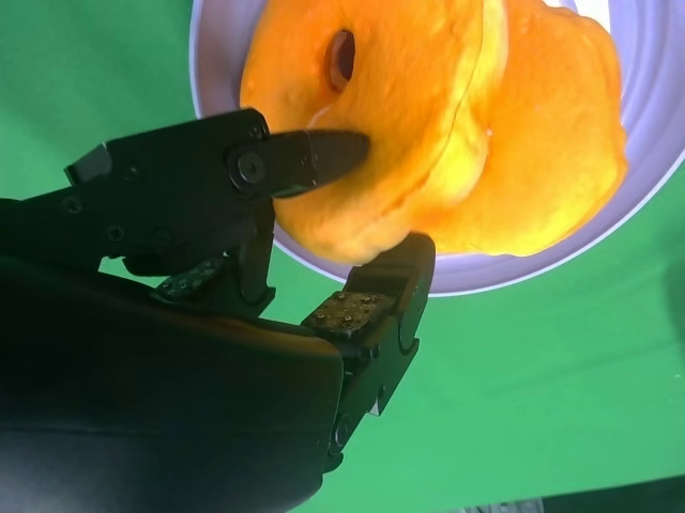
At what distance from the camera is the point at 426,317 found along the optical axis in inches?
10.37

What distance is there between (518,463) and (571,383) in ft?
0.41

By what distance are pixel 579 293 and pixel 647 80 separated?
4.87 inches

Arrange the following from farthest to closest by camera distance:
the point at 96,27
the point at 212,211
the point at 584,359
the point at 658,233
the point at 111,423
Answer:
the point at 584,359, the point at 658,233, the point at 96,27, the point at 212,211, the point at 111,423

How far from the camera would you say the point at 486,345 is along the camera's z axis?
0.28 meters

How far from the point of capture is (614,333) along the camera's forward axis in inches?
10.32

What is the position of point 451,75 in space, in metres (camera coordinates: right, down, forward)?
(0.034, -0.059, 0.134)

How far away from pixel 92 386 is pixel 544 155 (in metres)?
0.14

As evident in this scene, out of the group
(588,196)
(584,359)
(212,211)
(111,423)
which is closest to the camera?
(111,423)

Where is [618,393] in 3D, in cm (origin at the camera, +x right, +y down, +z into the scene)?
(19.8, 10.1, 30.1)

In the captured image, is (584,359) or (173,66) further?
(584,359)

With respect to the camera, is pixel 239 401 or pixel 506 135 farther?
pixel 506 135

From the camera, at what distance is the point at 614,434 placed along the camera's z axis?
33.5cm

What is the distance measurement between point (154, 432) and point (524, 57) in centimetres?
14.8

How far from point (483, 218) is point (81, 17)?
7.08 inches

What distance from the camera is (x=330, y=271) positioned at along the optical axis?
8.65 inches

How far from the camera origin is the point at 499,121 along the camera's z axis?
5.57 inches

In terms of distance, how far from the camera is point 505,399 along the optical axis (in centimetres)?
31.4

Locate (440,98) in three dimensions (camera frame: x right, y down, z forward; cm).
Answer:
(3.0, -5.1, 13.6)

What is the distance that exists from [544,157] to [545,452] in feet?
1.04

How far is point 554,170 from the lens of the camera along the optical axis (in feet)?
0.47

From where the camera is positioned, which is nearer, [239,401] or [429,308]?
[239,401]

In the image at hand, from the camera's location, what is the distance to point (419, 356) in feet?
0.94
